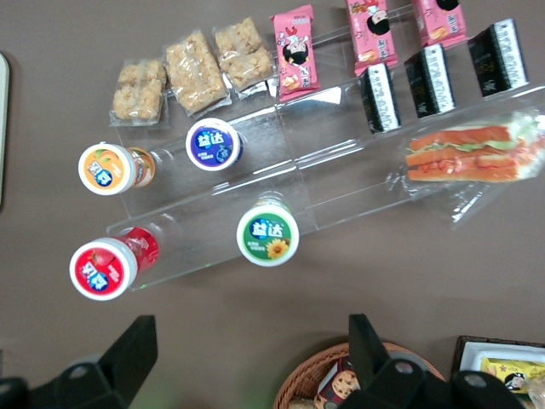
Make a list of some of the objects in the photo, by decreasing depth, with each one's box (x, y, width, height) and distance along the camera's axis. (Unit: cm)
- brown wicker basket: [273, 343, 171, 66]; 51.9 cm
- clear plastic tray: [107, 6, 438, 284]; 50.8 cm
- yellow snack package: [480, 358, 65, 37]; 50.6 cm
- packaged sandwich: [164, 31, 67, 84]; 45.8 cm
- packaged sandwich: [215, 18, 59, 74]; 45.4 cm
- packaged sandwich: [110, 59, 56, 67]; 45.2 cm
- pink snack package: [271, 4, 49, 97]; 43.5 cm
- pink snack package: [347, 0, 51, 77]; 42.8 cm
- pink snack package: [412, 0, 55, 47]; 42.6 cm
- black snack package: [359, 63, 41, 71]; 36.2 cm
- black snack package: [468, 19, 60, 77]; 36.0 cm
- black snack package: [404, 43, 52, 75]; 36.0 cm
- packaged sandwich: [405, 110, 140, 73]; 25.8 cm

